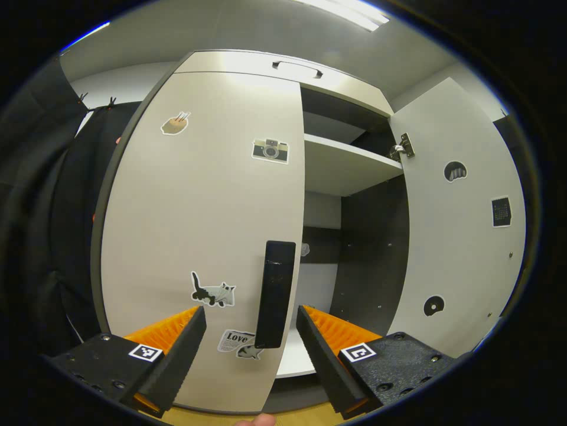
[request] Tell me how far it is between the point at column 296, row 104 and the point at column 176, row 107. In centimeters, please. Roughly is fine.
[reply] 20
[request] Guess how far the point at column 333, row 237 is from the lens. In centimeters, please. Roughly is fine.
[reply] 58
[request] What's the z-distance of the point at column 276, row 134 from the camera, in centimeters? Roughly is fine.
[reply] 25
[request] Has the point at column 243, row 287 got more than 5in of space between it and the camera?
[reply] Yes
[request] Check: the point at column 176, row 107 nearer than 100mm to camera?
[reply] No
